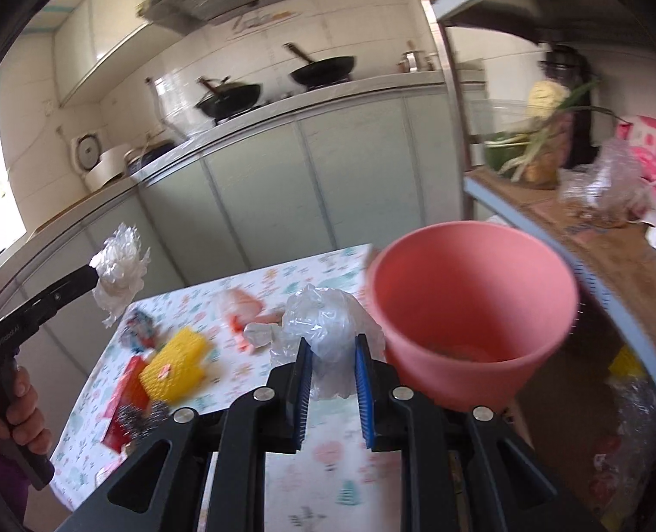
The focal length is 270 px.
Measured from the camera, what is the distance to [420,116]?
33.06 inches

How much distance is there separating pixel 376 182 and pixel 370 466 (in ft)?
3.206

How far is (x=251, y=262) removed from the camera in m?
1.180

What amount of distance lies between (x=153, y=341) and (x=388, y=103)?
990 mm

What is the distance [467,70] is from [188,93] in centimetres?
150.3

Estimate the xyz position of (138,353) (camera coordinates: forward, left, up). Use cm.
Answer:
(32.7, 30.2, -13.5)

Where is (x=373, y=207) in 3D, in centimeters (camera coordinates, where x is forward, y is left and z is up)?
(104.5, -18.3, 23.9)

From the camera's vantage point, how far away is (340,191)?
39.81 inches

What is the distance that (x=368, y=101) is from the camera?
0.819 meters

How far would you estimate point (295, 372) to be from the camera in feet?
0.306

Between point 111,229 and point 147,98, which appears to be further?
point 147,98

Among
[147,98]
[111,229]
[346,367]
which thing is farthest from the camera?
[147,98]

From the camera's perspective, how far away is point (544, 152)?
0.300m

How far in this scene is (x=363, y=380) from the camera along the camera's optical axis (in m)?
0.087

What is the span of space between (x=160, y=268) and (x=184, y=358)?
102.2cm

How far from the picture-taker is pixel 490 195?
413 millimetres

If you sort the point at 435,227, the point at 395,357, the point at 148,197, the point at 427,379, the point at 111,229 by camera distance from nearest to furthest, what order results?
the point at 427,379 < the point at 395,357 < the point at 435,227 < the point at 111,229 < the point at 148,197

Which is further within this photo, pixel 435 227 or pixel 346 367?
pixel 435 227

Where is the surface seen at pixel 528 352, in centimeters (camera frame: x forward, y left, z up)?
(26.5, -26.8, -11.3)

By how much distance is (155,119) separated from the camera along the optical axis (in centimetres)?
126.2

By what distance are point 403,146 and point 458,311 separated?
0.765m

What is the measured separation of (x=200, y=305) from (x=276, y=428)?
0.393 metres

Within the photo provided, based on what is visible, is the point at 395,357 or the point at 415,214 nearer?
the point at 395,357
